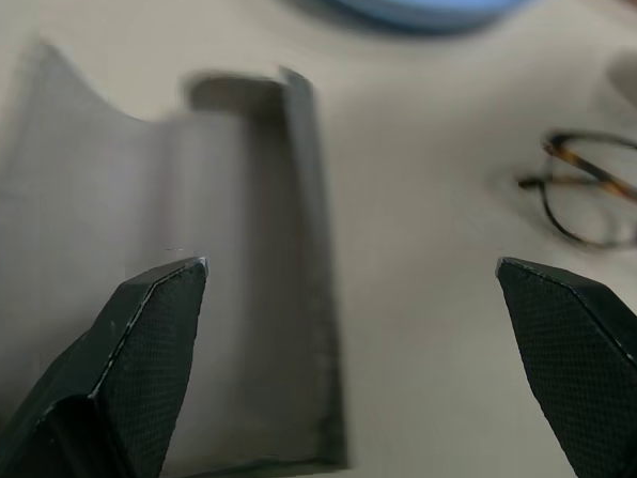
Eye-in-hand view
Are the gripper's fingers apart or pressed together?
The gripper's fingers are wide apart.
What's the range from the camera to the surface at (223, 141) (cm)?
Roughly 19.6cm from the viewpoint.
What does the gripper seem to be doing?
It seems to be reaching over the table with nothing held between its fingers, but the exact task isn't clear.
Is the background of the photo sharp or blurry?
Blurry and out of focus.
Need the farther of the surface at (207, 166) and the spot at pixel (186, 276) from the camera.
The surface at (207, 166) is farther.
